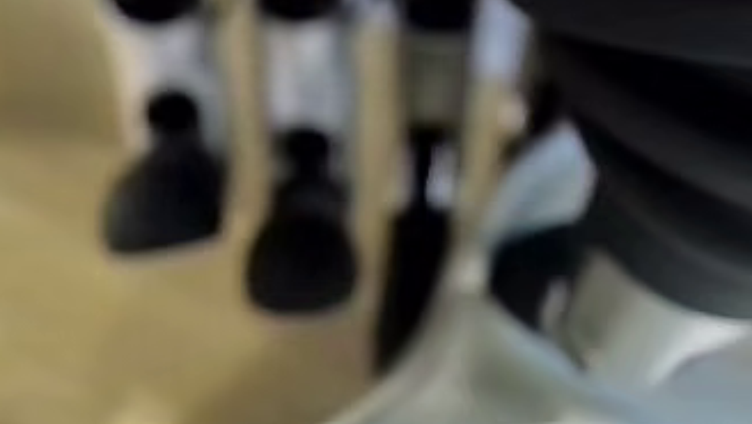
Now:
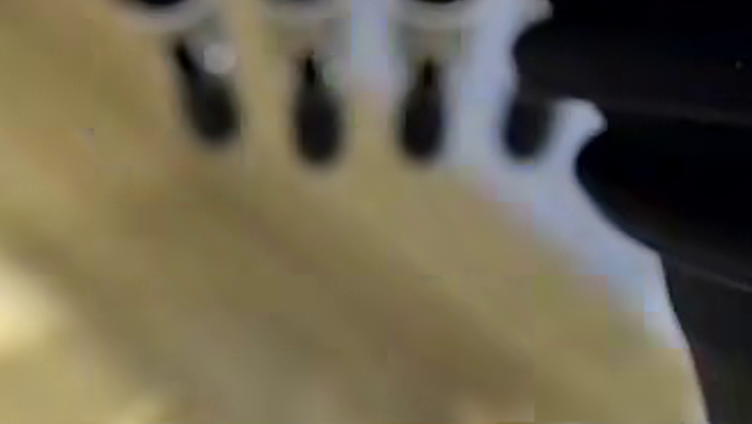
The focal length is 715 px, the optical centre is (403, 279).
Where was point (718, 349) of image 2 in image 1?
on the gripper
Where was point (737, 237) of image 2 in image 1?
on the gripper
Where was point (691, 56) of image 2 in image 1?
on the gripper
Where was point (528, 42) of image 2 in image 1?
on the gripper
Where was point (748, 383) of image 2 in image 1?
on the gripper
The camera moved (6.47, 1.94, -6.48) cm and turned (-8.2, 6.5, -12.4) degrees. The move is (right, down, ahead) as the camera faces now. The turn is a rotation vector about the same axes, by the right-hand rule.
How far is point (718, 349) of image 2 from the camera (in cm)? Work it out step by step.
Same point in image 1: it moves with the camera, so can't triangulate
Depth ≈ 8.0 cm
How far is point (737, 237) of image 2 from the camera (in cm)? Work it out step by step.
Same point in image 1: it moves with the camera, so can't triangulate
Depth ≈ 6.5 cm
